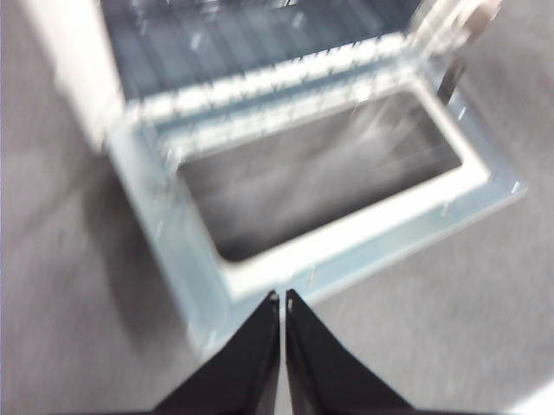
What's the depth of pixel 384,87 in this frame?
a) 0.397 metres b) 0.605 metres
a)
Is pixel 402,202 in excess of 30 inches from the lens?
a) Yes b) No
b)
